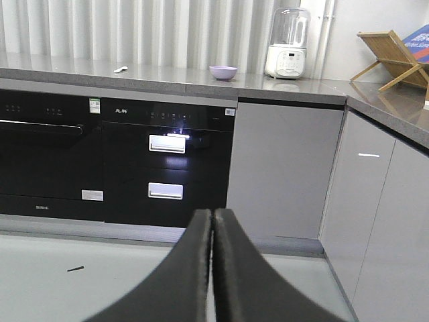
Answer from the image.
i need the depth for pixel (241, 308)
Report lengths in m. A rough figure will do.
0.06 m
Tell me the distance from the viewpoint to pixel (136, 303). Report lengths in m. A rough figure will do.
0.06 m
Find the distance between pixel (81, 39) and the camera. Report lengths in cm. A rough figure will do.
199 cm
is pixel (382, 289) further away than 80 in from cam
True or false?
false
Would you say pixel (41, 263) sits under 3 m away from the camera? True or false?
true
